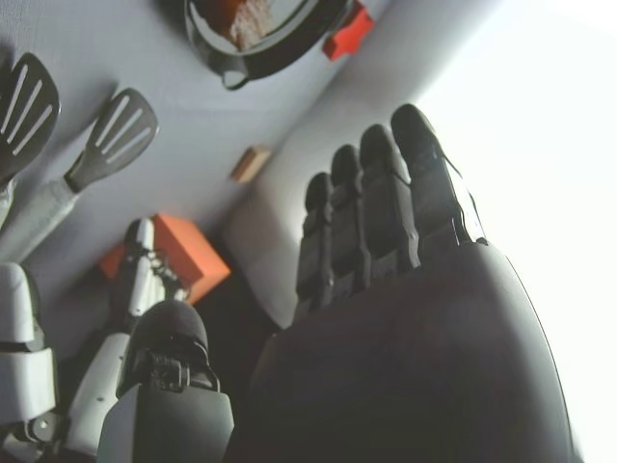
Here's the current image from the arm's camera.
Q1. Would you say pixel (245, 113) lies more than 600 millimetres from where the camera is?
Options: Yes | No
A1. No

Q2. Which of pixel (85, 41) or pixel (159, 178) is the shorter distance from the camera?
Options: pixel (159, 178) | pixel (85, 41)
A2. pixel (85, 41)

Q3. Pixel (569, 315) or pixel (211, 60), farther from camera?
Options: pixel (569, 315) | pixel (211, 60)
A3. pixel (569, 315)

